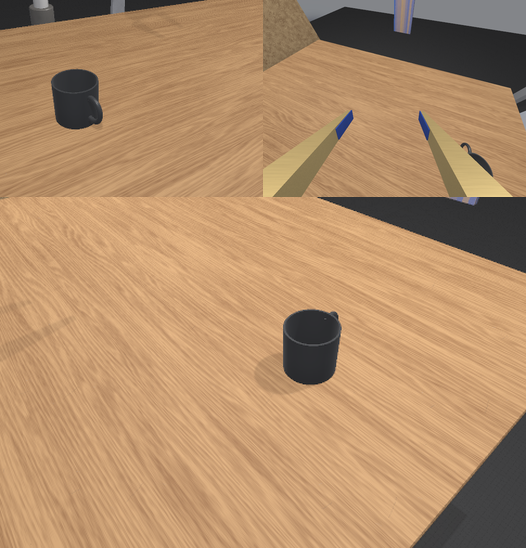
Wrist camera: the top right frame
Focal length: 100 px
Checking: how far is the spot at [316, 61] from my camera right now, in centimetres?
70.9 centimetres.
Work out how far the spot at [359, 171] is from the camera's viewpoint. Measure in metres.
0.355 metres.
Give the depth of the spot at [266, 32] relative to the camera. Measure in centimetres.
60.5 centimetres.
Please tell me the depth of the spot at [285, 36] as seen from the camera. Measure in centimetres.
68.4 centimetres.
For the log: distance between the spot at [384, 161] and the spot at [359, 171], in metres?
0.094 metres.
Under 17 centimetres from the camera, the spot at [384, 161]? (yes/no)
No.
